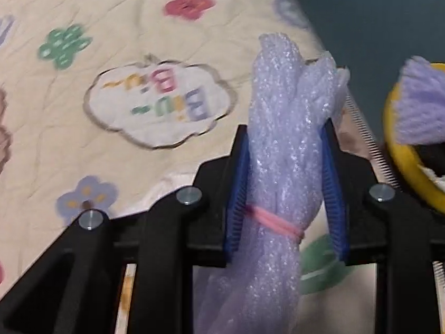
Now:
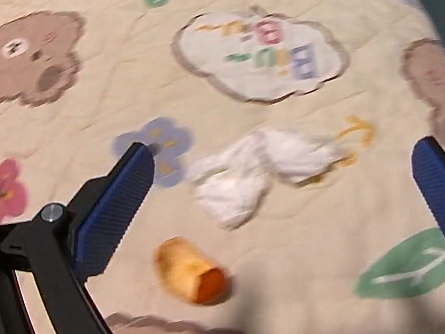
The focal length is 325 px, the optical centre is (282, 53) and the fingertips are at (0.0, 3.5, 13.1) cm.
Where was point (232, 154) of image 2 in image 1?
[150, 199]
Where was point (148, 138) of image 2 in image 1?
[81, 196]
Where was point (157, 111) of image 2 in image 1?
[84, 170]
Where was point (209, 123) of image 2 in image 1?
[127, 174]
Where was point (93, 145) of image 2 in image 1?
[40, 210]
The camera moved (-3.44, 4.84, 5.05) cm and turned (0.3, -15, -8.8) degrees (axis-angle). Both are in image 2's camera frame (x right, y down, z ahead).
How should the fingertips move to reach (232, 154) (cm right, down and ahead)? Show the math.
Match in image 1: (150, 199)
Lens distortion: too large to triangulate
Depth by eye ≈ 25.8 cm
Right of the camera ≈ -4.2 cm
Down from the camera ≈ 8.4 cm
Offset = (right, down, depth) − fingertips = (-4.2, 8.4, 25.8) − (0.0, 3.5, 13.1) = (-4.2, 4.9, 12.7) cm
Is that point where the fingertips would close? no
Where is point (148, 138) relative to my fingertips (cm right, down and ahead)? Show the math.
Match in image 1: (81, 196)
Lens distortion: too large to triangulate
Depth by eye ≈ 28.1 cm
Right of the camera ≈ -12.6 cm
Down from the camera ≈ 8.0 cm
Offset = (right, down, depth) − fingertips = (-12.6, 8.0, 28.1) − (0.0, 3.5, 13.1) = (-12.6, 4.5, 15.0) cm
Is that point where the fingertips would close? no
